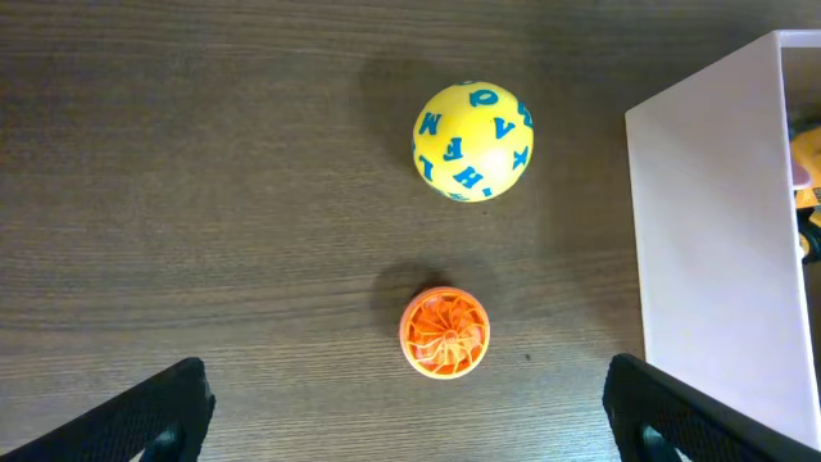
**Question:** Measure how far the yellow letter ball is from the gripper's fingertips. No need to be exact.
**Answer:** 14cm in a straight line.

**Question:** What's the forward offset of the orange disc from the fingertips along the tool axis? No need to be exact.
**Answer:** Something like 12cm.

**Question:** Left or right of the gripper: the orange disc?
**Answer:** right

